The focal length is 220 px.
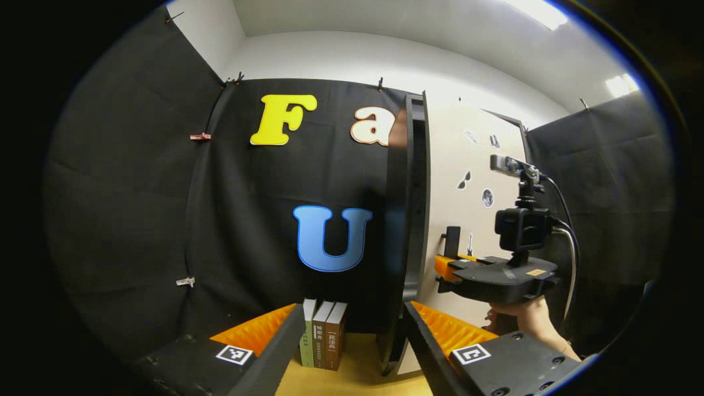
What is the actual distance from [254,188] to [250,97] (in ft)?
1.770

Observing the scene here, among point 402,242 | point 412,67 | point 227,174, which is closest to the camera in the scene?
point 402,242

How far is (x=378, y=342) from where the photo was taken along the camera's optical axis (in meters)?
0.620

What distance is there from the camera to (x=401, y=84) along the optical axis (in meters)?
1.132

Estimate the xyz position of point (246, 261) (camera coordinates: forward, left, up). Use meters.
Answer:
(0.754, 0.432, -0.291)

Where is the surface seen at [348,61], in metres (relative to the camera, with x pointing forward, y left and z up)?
(1.093, 0.024, 0.997)

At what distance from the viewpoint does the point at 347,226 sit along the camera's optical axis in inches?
34.92

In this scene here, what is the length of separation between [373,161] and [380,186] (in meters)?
0.141

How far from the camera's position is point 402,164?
21.75 inches

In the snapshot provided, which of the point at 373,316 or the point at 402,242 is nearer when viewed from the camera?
the point at 402,242

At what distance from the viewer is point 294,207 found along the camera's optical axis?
0.850 metres

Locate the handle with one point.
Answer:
(451,242)

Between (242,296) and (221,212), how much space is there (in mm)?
418

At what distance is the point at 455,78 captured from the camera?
3.919 ft

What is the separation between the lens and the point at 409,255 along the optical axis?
0.446m

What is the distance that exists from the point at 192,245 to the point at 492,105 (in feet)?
6.677

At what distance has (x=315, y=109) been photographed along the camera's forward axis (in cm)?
94.0
